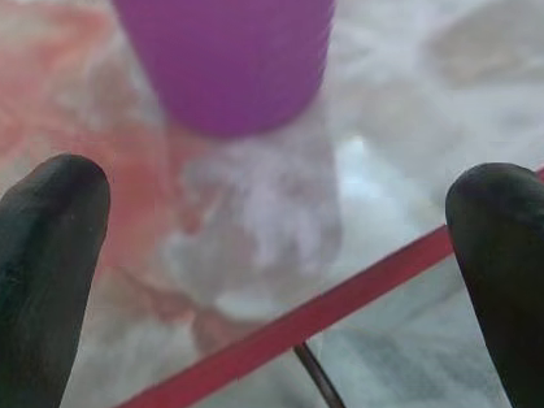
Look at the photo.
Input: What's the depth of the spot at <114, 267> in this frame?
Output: 12.9 cm
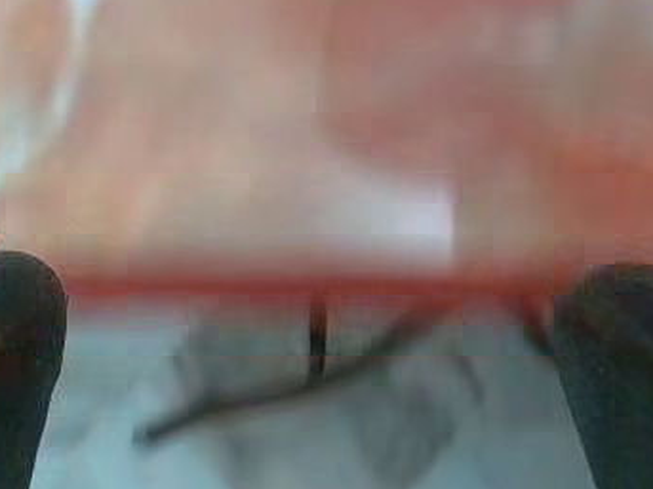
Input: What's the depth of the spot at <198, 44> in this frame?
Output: 15.0 cm
